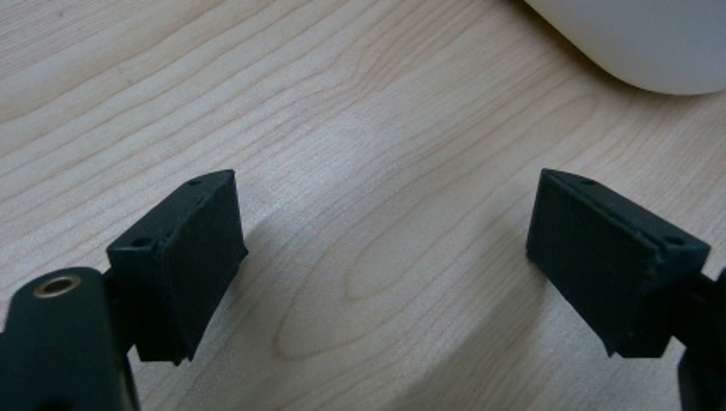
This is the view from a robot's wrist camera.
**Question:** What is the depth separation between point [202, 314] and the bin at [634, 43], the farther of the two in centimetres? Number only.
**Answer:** 3.8

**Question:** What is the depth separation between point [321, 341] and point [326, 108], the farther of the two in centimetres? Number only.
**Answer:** 2.8

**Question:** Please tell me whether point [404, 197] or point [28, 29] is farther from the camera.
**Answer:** point [28, 29]

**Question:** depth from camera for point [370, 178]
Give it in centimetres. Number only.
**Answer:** 11.4

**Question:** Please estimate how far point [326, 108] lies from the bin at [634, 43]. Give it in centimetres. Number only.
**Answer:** 9.8

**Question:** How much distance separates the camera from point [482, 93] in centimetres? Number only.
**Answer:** 12.8

